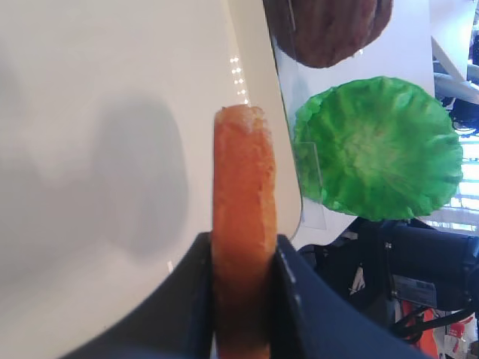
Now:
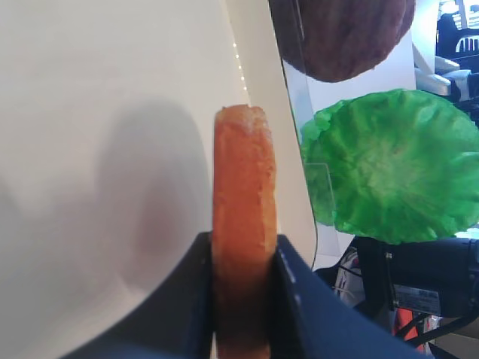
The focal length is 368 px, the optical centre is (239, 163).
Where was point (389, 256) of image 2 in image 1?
[389, 246]
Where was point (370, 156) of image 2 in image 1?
[356, 138]
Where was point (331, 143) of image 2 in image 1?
[321, 125]
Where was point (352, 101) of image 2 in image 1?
[338, 87]
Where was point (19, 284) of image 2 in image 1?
[41, 197]
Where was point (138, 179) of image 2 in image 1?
[140, 134]
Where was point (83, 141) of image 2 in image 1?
[96, 97]
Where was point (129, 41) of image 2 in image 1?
[138, 22]
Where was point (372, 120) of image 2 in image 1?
[356, 104]
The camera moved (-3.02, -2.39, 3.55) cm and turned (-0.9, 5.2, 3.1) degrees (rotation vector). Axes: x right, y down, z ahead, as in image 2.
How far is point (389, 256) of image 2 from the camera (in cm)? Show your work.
Match in image 1: (389, 246)
Lens distortion: small
Without the rotation = (389, 246) rotated by (0.9, -5.2, -3.1) degrees = (355, 230)
Shift in x = 355 − 389 = -34 px
Pixels from centre = 355 − 239 = 116 px
Depth = (focal length × move right − pixels from centre × move ahead) / shift = (368 × (-3.02) − 116 × 3.55) / (-34) = (-1111.36 − 411.8) / (-34) = -1523.16 / (-34) = 44.8 cm
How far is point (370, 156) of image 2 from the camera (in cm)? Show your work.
Match in image 1: (356, 138)
Lens distortion: small
Without the rotation = (356, 138) rotated by (0.9, -5.2, -3.1) degrees = (319, 128)
Shift in x = 319 − 370 = -51 px
Pixels from centre = 319 − 239 = 80 px
Depth = (focal length × move right − pixels from centre × move ahead) / shift = (368 × (-3.02) − 80 × 3.55) / (-51) = (-1111.36 − 284) / (-51) = -1395.36 / (-51) = 27.4 cm
